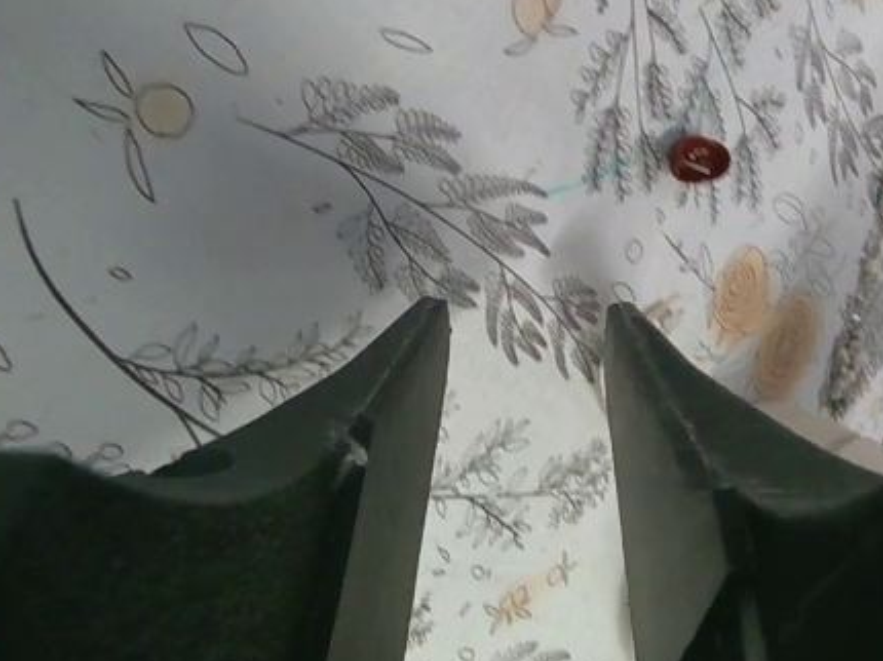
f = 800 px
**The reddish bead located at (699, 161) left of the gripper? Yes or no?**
no

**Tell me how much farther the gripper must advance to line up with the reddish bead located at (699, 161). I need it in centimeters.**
5.8

